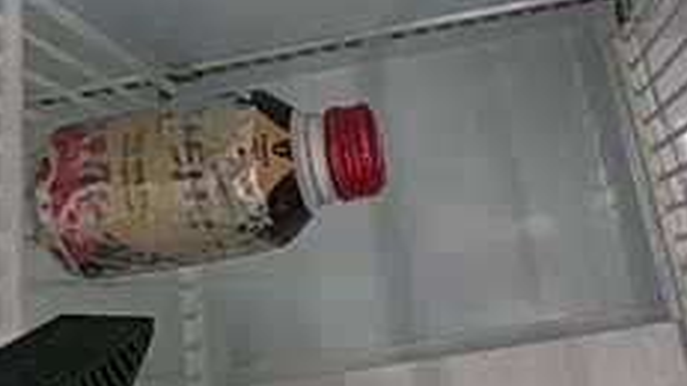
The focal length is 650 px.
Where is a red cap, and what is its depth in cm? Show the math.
Position in the image: (352, 132)
Edges: (347, 108), (362, 196)
Apparent size = sqrt((362 - 347)**2 + (196 - 108)**2) = 89 px
Actual size ~ 3.4 cm
Distance = focal length * actual size / apparent size = 650 * 3.4 / 89 = 24.8 cm
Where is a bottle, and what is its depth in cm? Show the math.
Position in the image: (173, 188)
Edges: (34, 214), (378, 147)
Apparent size = sqrt((378 - 34)**2 + (214 - 147)**2) = 350 px
Actual size ~ 12.9 cm
Distance = focal length * actual size / apparent size = 650 * 12.9 / 350 = 24.0 cm
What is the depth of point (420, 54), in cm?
41.9
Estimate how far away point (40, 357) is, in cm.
13.9
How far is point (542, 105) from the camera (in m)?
0.407
